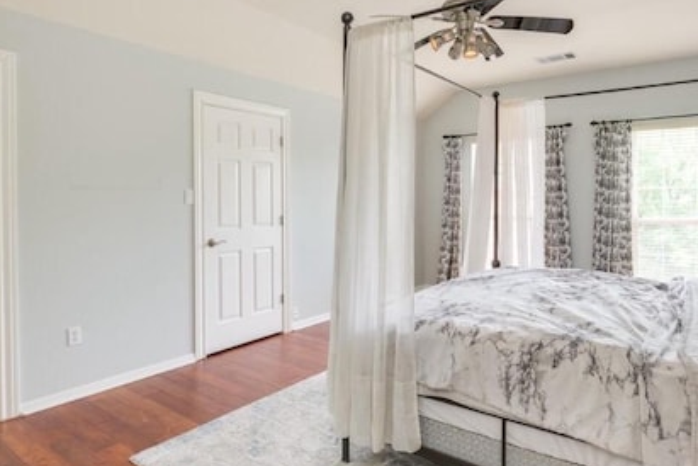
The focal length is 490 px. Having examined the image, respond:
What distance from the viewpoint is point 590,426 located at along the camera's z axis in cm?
182

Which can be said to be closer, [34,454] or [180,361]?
[34,454]

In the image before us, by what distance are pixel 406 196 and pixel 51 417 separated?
8.37 feet

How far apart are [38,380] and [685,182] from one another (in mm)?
5710

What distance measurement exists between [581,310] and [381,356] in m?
1.05

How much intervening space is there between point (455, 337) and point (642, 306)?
1.15 m

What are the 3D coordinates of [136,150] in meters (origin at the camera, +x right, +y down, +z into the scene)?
(-1.52, -0.61, 3.63)

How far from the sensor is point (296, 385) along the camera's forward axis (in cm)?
354

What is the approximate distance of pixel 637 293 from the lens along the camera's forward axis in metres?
2.92

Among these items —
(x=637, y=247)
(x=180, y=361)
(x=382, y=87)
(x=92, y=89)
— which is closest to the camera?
(x=382, y=87)

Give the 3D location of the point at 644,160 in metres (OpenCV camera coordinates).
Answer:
(3.15, -0.77, 4.90)

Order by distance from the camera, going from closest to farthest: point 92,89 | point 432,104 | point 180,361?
1. point 92,89
2. point 180,361
3. point 432,104

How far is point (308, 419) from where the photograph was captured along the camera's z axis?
9.85 ft

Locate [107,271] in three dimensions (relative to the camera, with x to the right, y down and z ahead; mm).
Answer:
(-1649, 251, 3542)

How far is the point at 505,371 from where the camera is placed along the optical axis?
206cm

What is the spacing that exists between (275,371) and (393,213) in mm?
2074

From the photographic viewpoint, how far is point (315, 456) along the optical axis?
259cm

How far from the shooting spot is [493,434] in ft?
7.00

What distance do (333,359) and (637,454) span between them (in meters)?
1.33

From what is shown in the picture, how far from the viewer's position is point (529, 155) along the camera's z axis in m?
4.45

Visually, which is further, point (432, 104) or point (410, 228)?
point (432, 104)

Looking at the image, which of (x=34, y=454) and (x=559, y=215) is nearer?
(x=34, y=454)

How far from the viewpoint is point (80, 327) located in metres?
3.43
